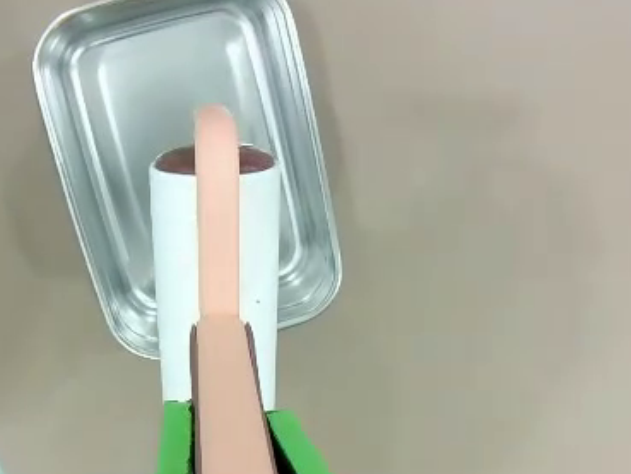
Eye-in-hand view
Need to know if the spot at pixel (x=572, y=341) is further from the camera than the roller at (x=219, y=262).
Yes
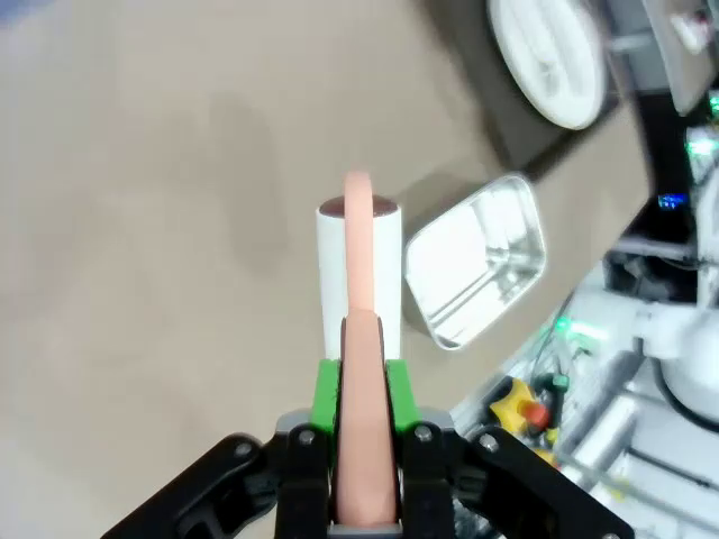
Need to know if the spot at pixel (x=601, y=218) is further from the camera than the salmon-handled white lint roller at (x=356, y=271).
Yes
